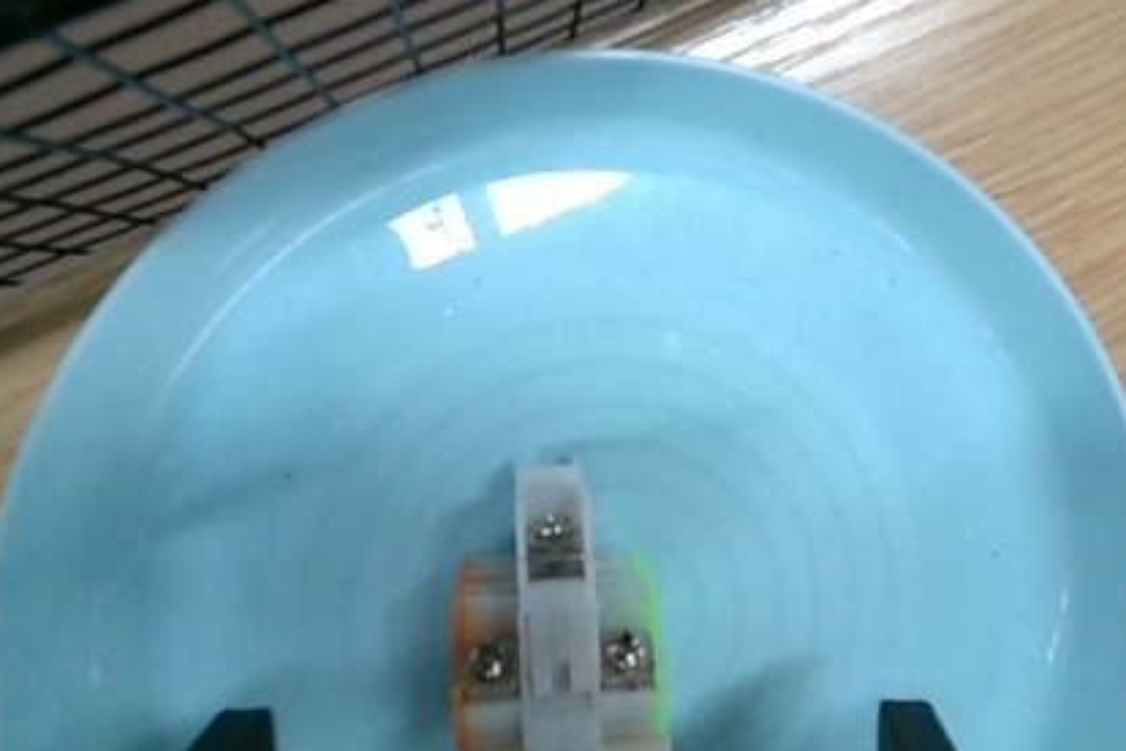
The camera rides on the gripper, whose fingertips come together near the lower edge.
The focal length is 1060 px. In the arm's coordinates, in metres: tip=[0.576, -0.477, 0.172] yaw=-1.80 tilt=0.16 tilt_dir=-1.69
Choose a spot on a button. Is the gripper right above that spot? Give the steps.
Button: at (558, 692)
Where the gripper would land: (581, 731)
Error right in the image ≈ -0.004 m
Error up in the image ≈ 0.014 m
Image right, in the arm's axes = (cos(yaw), sin(yaw)) = (cos(-1.80), sin(-1.80)) = (-0.227, -0.974)
Image up, in the arm's axes = (-sin(yaw), cos(yaw)) = (0.974, -0.227)
Move = error right × image right + error up × image up = -0.004 × (-0.227, -0.974) + 0.014 × (0.974, -0.227) = (0.015, 0.001) m
New position = tip + move = (0.576, -0.477) + (0.015, 0.001) = (0.591, -0.476) m
Distance to move = √(0.015² + 0.001²) = 0.015 m
Lined up (within 0.02 m)? 0.015 < 0.02, so yes
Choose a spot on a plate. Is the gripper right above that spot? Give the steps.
Plate: at (259, 485)
Where the gripper would land: (581, 731)
Error right in the image ≈ -0.050 m
Error up in the image ≈ 0.038 m
Image right, in the arm's axes = (cos(yaw), sin(yaw)) = (cos(-1.80), sin(-1.80)) = (-0.227, -0.974)
Image up, in the arm's axes = (-sin(yaw), cos(yaw)) = (0.974, -0.227)
Move = error right × image right + error up × image up = -0.050 × (-0.227, -0.974) + 0.038 × (0.974, -0.227) = (0.048, 0.040) m
New position = tip + move = (0.576, -0.477) + (0.048, 0.040) = (0.624, -0.437) m
Distance to move = √(0.048² + 0.040²) = 0.062 m
Lined up (within 0.02 m)? 0.062 ≥ 0.02, so no
